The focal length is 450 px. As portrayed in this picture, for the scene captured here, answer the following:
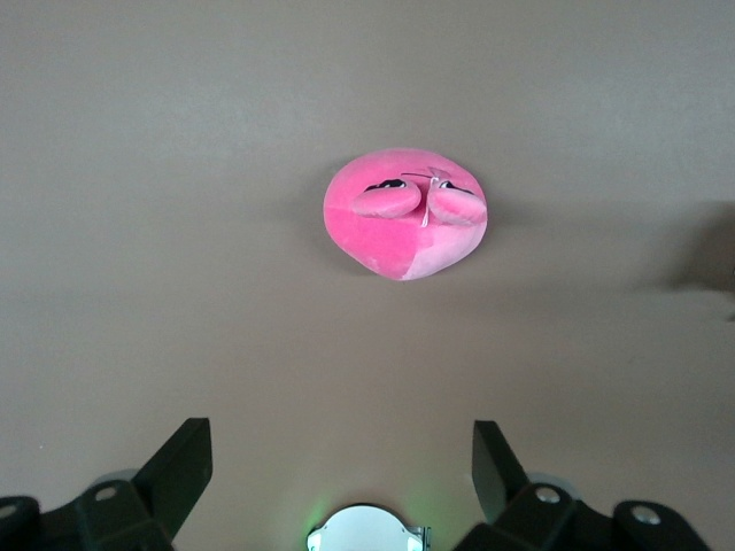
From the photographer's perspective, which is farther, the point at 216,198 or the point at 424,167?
the point at 216,198

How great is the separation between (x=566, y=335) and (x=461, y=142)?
0.285 metres

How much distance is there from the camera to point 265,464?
26.25 inches

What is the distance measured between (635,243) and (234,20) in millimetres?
546

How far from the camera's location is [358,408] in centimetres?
63.0

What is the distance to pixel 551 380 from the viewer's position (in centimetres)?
60.0

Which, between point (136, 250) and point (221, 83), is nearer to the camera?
point (221, 83)

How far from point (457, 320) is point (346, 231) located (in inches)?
8.42

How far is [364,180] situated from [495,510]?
35.9 centimetres

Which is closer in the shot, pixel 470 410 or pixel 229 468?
pixel 470 410

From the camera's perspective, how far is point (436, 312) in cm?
58.5

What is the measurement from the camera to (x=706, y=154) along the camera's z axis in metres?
0.512

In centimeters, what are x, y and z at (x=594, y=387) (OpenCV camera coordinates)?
(30.2, 14.5, 59.9)

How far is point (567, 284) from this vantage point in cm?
56.4

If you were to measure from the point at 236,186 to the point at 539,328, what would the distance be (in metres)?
0.431

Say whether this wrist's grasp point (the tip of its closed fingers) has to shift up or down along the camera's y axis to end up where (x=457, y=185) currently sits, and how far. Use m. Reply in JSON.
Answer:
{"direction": "up", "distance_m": 0.157}

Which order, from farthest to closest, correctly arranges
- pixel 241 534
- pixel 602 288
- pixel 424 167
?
pixel 241 534, pixel 602 288, pixel 424 167

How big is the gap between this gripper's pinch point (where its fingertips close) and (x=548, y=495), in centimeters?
8.1

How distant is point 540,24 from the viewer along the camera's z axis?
48.8cm

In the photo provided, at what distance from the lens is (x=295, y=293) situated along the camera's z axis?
0.590 metres

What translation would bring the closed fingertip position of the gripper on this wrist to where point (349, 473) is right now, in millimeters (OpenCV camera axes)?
(-21, 226, 497)

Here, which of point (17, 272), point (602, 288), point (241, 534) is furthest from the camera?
point (241, 534)

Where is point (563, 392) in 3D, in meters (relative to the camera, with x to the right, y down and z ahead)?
(0.262, 0.152, 0.604)

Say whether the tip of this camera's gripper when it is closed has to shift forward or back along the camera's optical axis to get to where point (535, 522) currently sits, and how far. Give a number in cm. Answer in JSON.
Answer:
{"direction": "back", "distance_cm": 6.9}

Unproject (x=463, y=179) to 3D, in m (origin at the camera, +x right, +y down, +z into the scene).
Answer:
(0.097, -0.106, 0.467)

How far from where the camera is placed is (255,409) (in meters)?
0.642

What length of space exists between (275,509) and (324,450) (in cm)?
13.7
